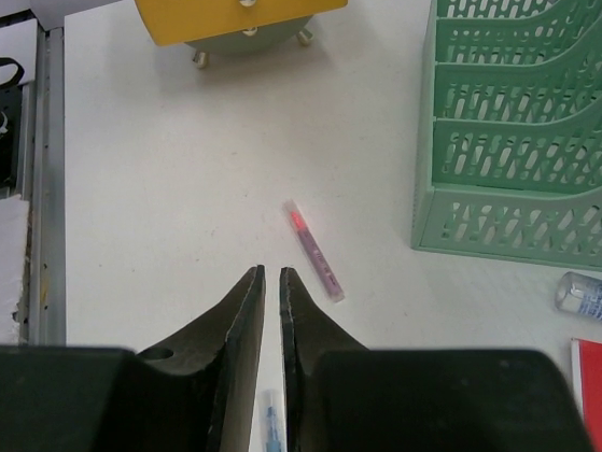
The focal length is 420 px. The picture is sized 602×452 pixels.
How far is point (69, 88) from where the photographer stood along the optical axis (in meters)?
0.602

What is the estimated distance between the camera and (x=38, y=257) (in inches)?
17.42

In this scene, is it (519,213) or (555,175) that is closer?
(519,213)

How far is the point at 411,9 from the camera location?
2.075 ft

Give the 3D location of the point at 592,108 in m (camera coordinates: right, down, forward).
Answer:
(0.227, -0.092, 0.332)

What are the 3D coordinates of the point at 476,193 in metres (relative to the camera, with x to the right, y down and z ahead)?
(0.134, -0.025, 0.325)

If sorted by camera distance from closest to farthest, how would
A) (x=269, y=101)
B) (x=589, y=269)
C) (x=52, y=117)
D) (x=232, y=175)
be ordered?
(x=589, y=269), (x=232, y=175), (x=269, y=101), (x=52, y=117)

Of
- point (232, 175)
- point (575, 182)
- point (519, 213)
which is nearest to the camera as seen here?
point (519, 213)

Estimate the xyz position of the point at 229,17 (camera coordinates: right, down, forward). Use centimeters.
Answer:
(-7.7, -22.7, 45.7)

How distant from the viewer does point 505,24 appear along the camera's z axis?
1.468 feet

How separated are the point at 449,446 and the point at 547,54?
0.550 meters

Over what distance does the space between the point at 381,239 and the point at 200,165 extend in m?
0.226

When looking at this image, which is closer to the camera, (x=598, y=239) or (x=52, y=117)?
(x=598, y=239)

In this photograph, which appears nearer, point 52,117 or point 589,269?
point 589,269

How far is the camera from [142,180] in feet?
1.591

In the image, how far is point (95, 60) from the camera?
637mm

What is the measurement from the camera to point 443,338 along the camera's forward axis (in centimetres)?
35.1

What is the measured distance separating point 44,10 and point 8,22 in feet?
0.218

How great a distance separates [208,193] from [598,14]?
0.437 meters

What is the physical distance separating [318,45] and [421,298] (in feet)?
1.316

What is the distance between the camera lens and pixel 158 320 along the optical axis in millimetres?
383

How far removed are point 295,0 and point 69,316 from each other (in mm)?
403

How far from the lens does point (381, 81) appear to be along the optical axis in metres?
0.544
